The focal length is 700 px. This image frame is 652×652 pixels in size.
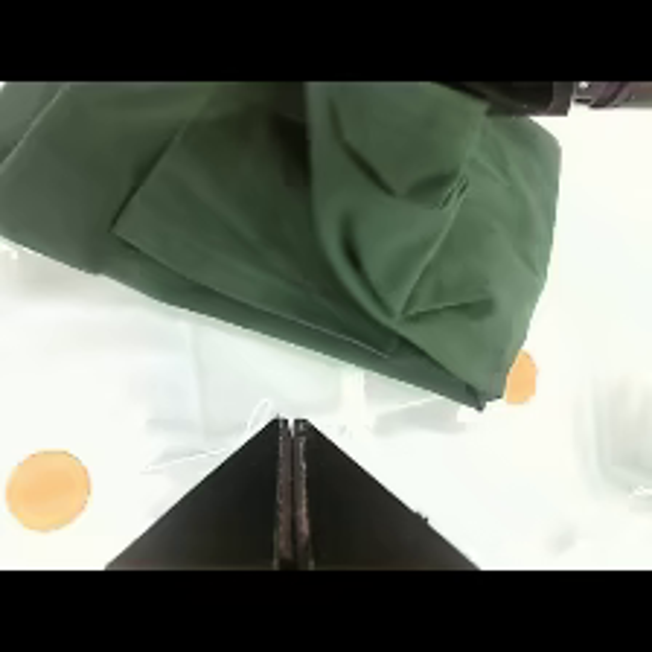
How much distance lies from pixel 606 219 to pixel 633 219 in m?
0.032

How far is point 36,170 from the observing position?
314 mm

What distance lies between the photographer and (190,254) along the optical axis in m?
0.347

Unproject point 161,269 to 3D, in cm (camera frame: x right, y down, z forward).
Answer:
(-7.0, -3.4, 34.6)

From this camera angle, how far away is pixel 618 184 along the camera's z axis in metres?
0.537

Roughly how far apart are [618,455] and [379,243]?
296mm

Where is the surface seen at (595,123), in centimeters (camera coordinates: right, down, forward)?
(21.7, -16.0, 52.2)

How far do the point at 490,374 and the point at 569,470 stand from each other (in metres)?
0.128

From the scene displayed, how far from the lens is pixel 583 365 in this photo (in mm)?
514

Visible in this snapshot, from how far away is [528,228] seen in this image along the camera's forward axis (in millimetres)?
454

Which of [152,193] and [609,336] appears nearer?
[152,193]

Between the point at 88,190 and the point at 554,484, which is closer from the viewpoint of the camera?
the point at 88,190

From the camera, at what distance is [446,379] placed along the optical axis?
1.416 ft

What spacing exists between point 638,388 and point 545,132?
0.216m

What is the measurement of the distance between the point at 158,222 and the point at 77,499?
0.137 meters

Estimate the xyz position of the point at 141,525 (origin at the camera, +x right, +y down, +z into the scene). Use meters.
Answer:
(-0.080, 0.093, 0.345)

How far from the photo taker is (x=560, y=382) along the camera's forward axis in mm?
502

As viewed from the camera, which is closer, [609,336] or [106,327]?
[106,327]

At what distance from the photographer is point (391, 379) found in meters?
0.424

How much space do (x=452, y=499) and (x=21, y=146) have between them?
32.1cm

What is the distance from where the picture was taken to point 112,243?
332mm
